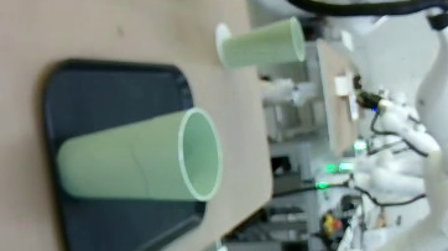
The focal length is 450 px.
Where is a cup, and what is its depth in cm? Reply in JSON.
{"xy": [163, 157], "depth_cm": 39.0}
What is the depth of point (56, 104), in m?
0.48
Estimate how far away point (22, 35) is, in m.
0.45
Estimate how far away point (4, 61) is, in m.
0.42
